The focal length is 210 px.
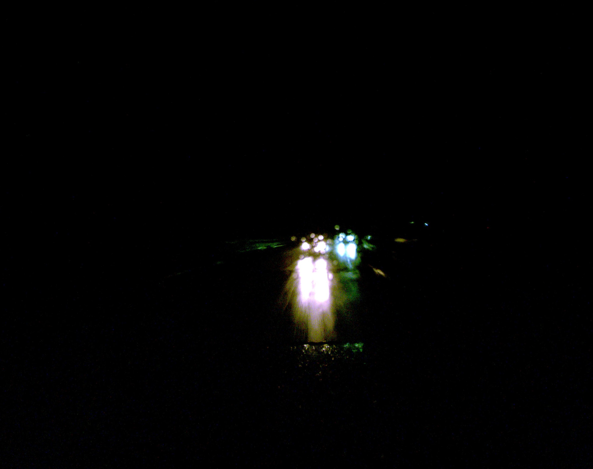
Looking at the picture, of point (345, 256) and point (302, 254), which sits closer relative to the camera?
point (345, 256)

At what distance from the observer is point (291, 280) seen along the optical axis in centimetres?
775

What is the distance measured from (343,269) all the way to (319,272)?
1.20 m

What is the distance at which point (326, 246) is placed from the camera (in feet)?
54.8

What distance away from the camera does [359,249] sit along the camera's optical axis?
18764 mm

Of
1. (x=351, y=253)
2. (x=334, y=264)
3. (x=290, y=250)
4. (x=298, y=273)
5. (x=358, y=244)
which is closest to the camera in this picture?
(x=298, y=273)

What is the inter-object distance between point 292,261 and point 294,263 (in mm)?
874

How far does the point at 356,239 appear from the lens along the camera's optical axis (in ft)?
113

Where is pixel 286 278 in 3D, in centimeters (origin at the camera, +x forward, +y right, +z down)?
(820, -39, 169)

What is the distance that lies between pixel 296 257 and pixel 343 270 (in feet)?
16.6

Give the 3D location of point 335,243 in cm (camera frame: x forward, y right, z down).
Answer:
(2699, 495, 117)

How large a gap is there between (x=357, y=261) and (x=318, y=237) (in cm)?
517

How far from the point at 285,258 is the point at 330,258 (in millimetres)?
3009

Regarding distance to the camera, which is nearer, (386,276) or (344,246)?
(386,276)

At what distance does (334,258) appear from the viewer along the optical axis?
45.3 feet

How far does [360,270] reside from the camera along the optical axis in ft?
31.4

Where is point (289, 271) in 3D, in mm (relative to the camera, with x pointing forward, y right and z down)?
(9715, -334, 1658)

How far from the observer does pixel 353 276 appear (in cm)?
847

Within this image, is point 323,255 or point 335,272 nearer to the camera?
point 335,272

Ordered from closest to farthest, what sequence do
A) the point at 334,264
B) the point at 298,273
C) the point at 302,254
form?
1. the point at 298,273
2. the point at 334,264
3. the point at 302,254

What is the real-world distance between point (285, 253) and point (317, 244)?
341 cm

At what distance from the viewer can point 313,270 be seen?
32.7 ft

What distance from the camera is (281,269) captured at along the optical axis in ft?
33.6
